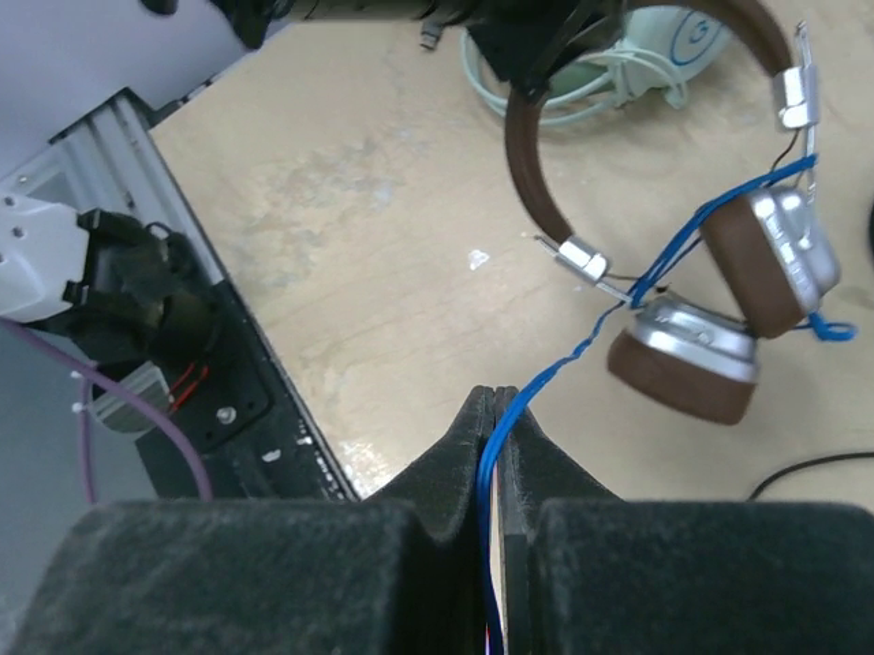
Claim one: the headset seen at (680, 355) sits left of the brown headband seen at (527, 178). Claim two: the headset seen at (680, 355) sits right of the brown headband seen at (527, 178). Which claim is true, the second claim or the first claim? the second claim
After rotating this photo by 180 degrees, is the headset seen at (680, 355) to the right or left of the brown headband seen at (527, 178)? left
